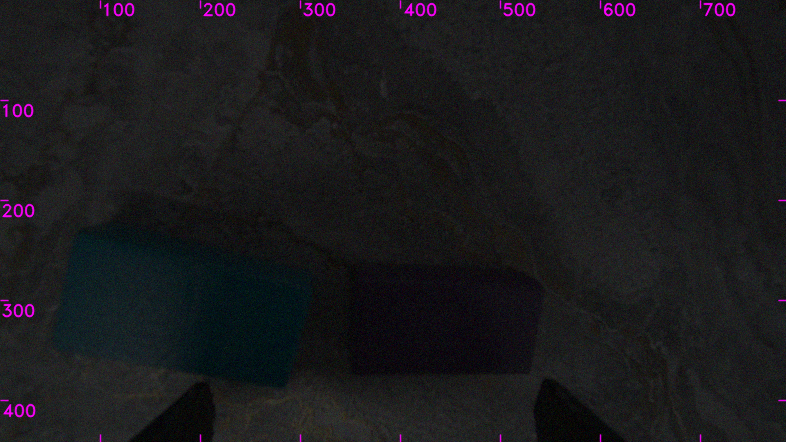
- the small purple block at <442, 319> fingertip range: 2.9 centimeters
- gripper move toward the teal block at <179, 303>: Left by 5.3 centimeters, up by 3.0 centimeters, forward by 0.4 centimeters
